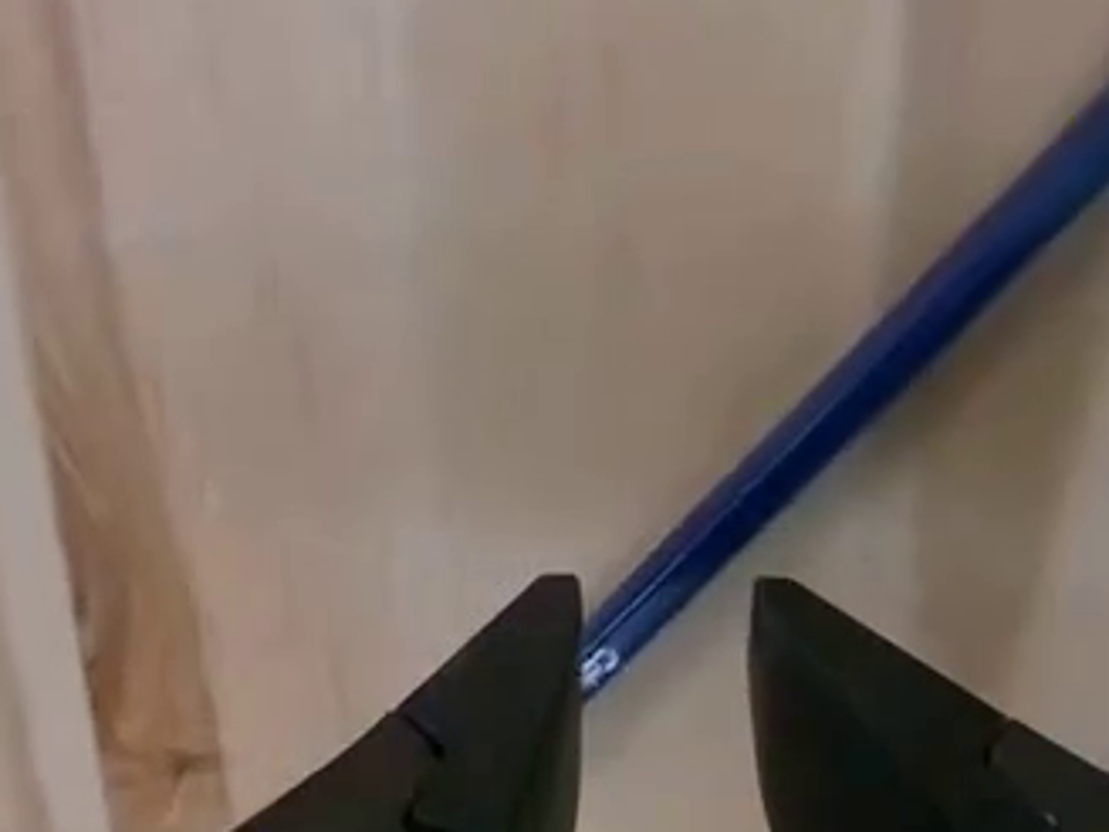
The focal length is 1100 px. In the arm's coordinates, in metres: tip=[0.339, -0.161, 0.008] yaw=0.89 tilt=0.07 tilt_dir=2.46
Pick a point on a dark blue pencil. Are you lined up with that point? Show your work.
Dark blue pencil: pixel (982, 245)
Where the gripper would land: (671, 569)
Error right in the image ≈ 0.032 m
Error up in the image ≈ 0.036 m
Image right, in the arm's axes = (cos(yaw), sin(yaw)) = (cos(0.89), sin(0.89)) = (0.629, 0.777)
Image up, in the arm's axes = (-sin(yaw), cos(yaw)) = (-0.777, 0.629)
Move = error right × image right + error up × image up = 0.032 × (0.629, 0.777) + 0.036 × (-0.777, 0.629) = (-0.008, 0.048) m
Goal = tip + move = (0.339, -0.161) + (-0.008, 0.048) = (0.331, -0.113) m
Distance to move = √((-0.008)² + 0.048²) = 0.049 m
Lined up (within 0.02 m)? 0.049 ≥ 0.02, so no
